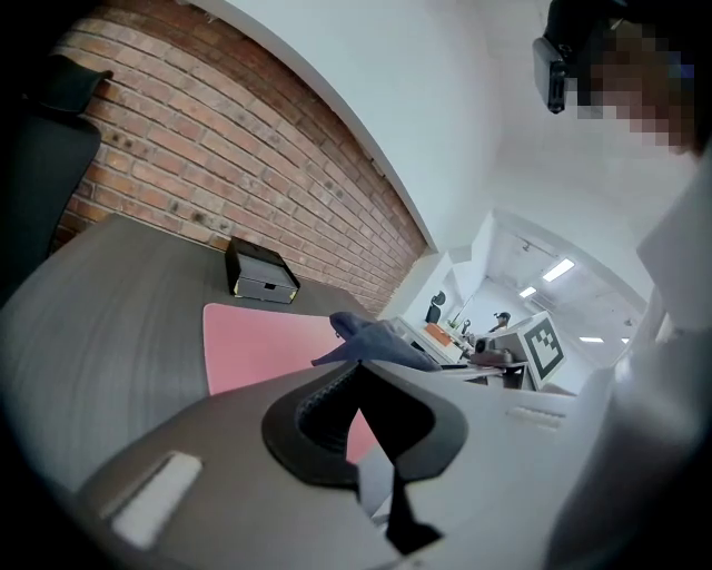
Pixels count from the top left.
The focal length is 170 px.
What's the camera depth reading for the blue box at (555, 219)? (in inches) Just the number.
no blue box in view
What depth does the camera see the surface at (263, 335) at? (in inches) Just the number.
13.4
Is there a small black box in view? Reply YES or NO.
YES
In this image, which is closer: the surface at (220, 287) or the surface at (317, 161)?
surface at (220, 287)
